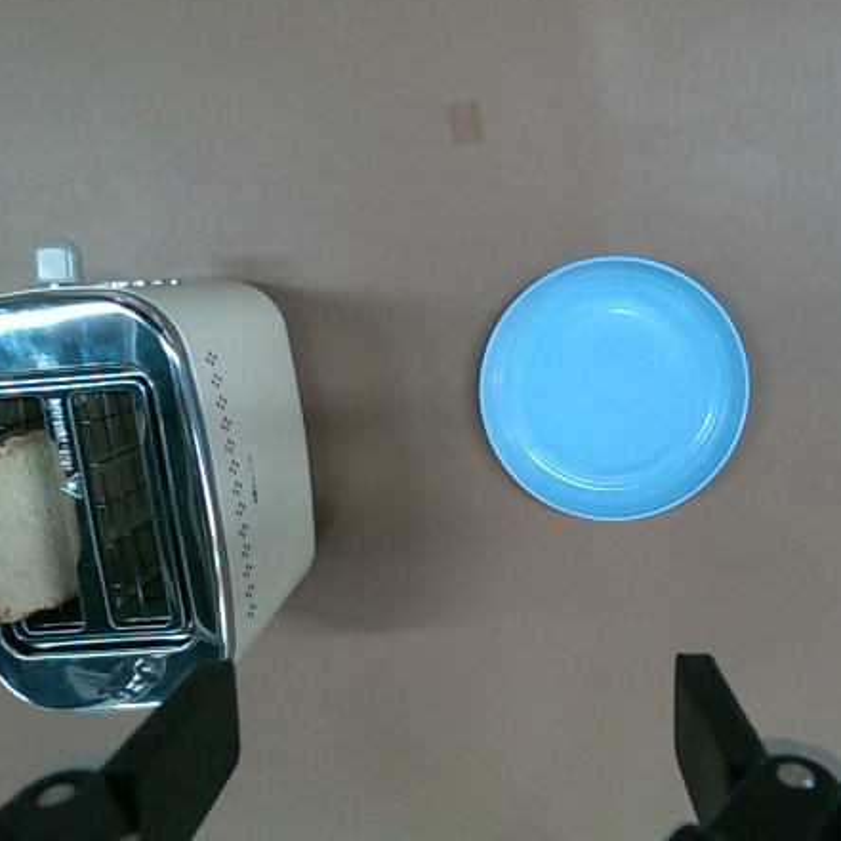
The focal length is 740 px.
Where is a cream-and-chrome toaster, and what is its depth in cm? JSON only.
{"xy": [161, 384], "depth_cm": 39.7}
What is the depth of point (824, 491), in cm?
57.4
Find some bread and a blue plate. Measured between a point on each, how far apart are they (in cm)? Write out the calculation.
Bread: pixel (2, 540), depth: about 39.3 cm
Blue plate: pixel (613, 372), depth: about 55.7 cm
Offset in the image plane: about 36.2 cm
Depth offset = 55.7 - 39.3 = 16.4 cm
Total distance = sqrt(offset in the image plane^2 + depth offset^2) = sqrt(36.2^2 + 16.4^2) = 39.7 cm
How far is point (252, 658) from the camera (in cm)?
62.1
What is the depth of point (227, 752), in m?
0.142
